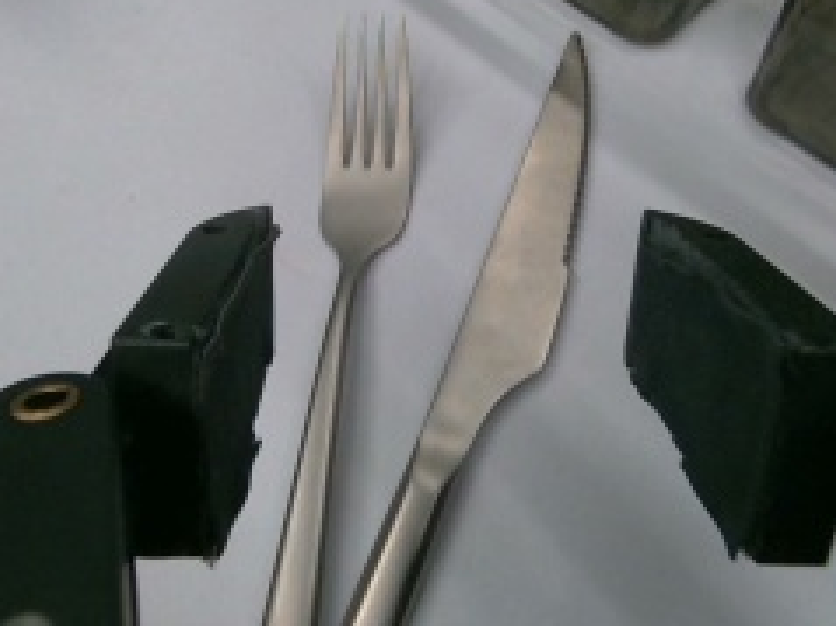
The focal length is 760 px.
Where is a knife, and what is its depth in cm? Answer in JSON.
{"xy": [505, 340], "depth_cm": 17.4}
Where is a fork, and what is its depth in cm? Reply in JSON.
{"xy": [369, 145], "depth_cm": 20.9}
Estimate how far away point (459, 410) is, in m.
0.168
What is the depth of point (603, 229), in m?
0.186
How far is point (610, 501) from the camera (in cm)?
15.6
